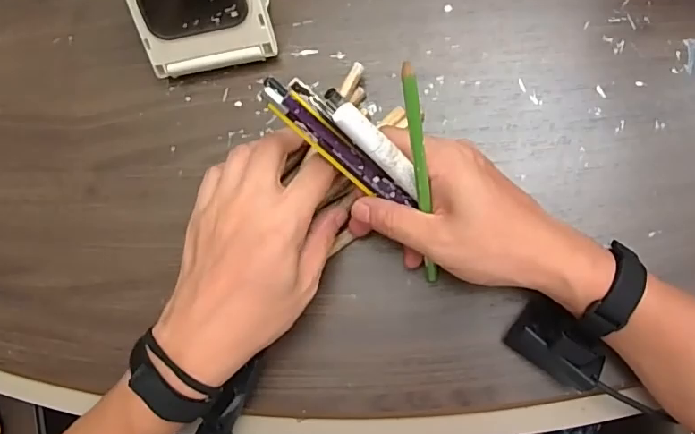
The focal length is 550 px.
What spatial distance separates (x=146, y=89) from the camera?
0.450 meters

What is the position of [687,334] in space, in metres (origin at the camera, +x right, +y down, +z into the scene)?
(0.204, 0.082, 0.285)

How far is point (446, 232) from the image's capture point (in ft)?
1.049

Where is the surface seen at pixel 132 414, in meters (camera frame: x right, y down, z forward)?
(-0.135, 0.133, 0.320)

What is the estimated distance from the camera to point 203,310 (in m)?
0.319

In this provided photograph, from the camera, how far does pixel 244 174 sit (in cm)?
34.7

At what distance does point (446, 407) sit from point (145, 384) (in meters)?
0.207

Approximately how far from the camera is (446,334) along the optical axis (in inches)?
15.14

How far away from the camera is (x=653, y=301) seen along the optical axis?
0.979 feet

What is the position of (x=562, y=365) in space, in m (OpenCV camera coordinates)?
(0.142, 0.105, 0.342)

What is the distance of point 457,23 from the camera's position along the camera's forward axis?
42.0cm

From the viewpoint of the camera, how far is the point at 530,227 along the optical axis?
0.308 metres

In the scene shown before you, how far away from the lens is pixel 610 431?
1.868 feet
